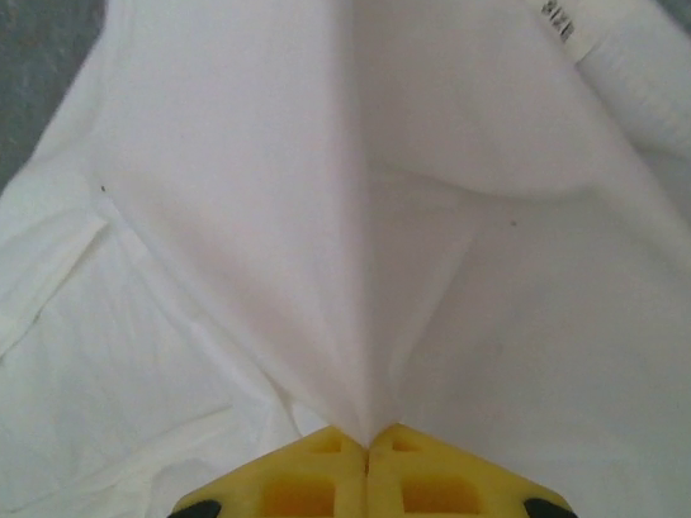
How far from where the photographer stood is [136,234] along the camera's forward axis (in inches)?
9.96

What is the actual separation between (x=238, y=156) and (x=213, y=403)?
12.1cm

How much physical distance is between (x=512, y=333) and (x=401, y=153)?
2.69 inches

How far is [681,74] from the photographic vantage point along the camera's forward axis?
0.384 feet

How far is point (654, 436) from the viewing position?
134mm

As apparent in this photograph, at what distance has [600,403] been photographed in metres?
0.141

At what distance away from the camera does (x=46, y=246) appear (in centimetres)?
30.3

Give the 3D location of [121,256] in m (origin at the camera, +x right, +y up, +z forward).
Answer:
(-0.118, 0.001, 0.267)

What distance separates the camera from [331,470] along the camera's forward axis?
71mm

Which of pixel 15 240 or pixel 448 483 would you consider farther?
pixel 15 240

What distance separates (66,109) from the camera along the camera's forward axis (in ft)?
0.895

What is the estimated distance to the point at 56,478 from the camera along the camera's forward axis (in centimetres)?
36.2

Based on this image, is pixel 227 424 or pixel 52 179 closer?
pixel 227 424

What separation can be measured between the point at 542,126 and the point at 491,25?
1.29 inches

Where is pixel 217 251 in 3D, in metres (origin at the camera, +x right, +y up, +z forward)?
(-0.055, 0.003, 0.218)

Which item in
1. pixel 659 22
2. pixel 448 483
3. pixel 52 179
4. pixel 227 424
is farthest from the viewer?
pixel 52 179

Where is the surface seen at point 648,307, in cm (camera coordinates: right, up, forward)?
(8.2, -1.3, 12.9)

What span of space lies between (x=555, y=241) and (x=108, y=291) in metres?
0.239

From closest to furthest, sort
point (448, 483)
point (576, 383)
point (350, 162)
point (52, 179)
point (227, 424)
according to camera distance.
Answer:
point (448, 483), point (576, 383), point (350, 162), point (227, 424), point (52, 179)

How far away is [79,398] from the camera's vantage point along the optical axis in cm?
32.1

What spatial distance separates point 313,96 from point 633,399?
0.139 meters

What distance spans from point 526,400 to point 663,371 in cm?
4.0

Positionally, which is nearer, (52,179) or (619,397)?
(619,397)
